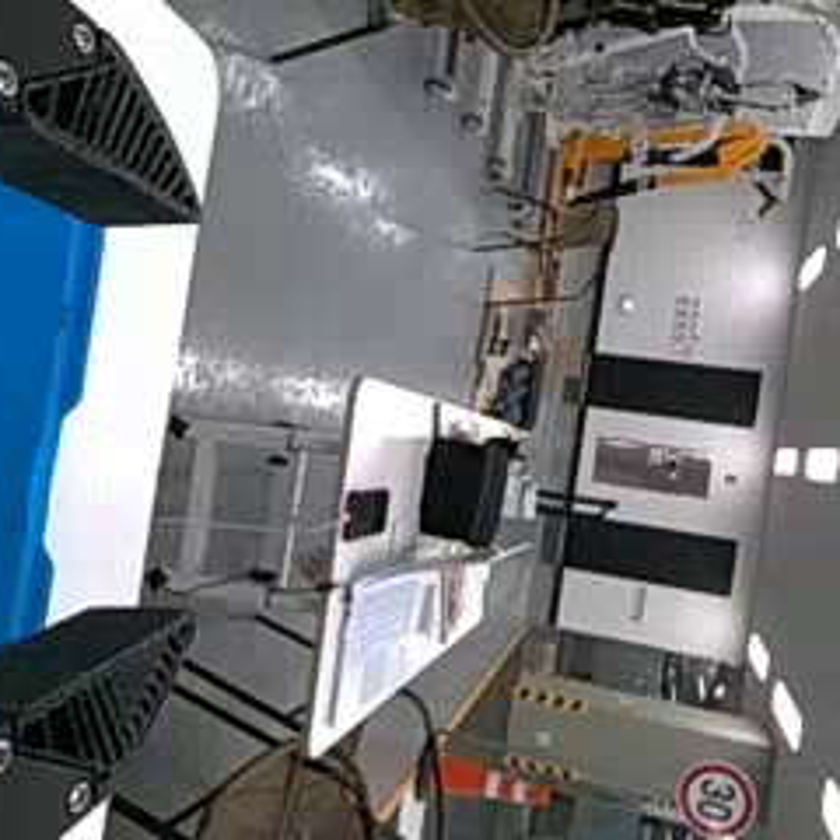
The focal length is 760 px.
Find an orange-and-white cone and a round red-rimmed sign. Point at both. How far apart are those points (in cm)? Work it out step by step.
Orange-and-white cone: pixel (474, 782), depth ~ 450.8 cm
Round red-rimmed sign: pixel (715, 789), depth ~ 448.5 cm
Difference in the image plane ~ 143.8 cm
Depth difference = 450.8 - 448.5 = 2.3 cm
Total distance = sqrt(difference in the image plane**2 + depth difference**2) = sqrt(143.8**2 + 2.3**2) = 143.8 cm
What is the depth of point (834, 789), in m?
5.101
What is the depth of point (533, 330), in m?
5.548
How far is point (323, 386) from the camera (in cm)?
272.0
